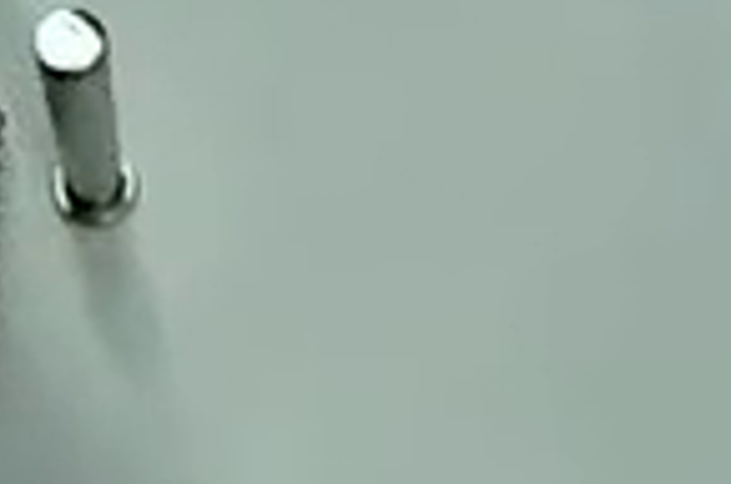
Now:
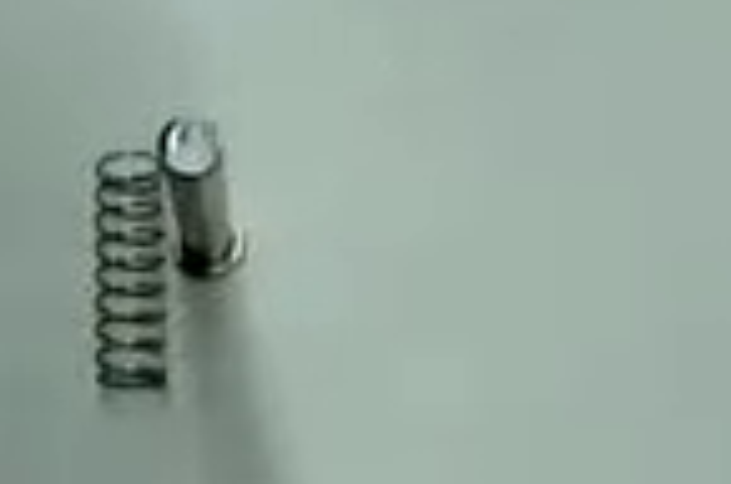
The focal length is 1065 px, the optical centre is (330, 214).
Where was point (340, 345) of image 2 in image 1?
out of view
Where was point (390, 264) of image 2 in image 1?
out of view
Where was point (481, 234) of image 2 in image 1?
out of view
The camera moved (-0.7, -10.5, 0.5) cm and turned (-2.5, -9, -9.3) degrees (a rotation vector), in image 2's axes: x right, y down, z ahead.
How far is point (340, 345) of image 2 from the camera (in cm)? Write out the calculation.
Match in image 1: out of view, so can't triangulate
Depth ≈ 23.2 cm
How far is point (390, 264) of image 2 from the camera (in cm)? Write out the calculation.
Match in image 1: out of view, so can't triangulate
Depth ≈ 23.9 cm
